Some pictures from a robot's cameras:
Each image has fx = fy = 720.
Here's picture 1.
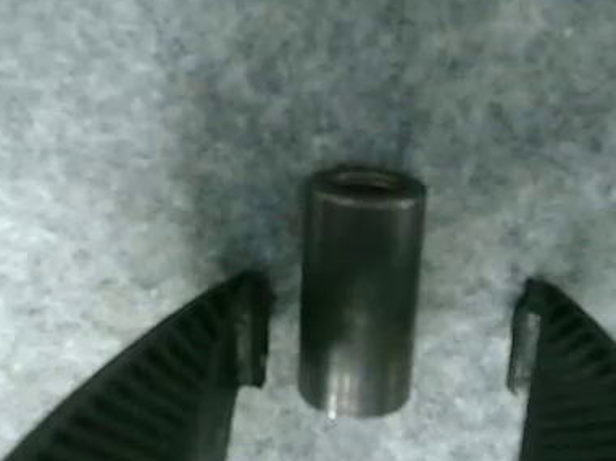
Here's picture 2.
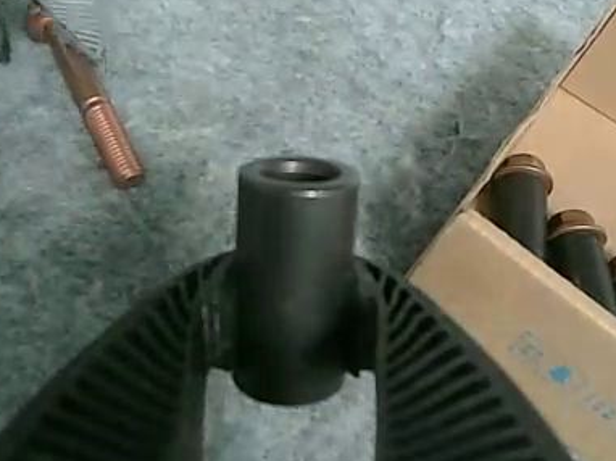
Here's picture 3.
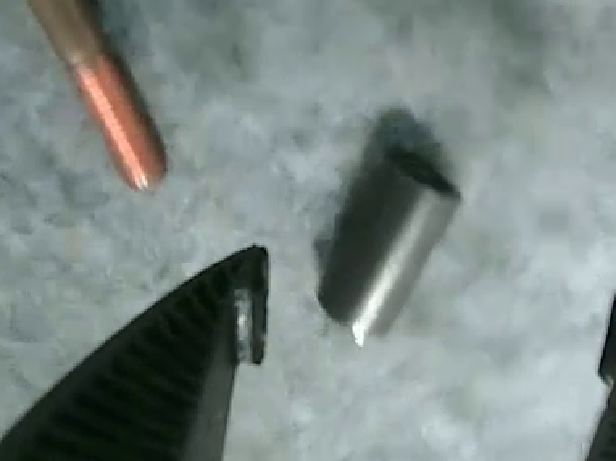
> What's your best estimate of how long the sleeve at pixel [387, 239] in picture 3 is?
I'd guess 0.038 metres.
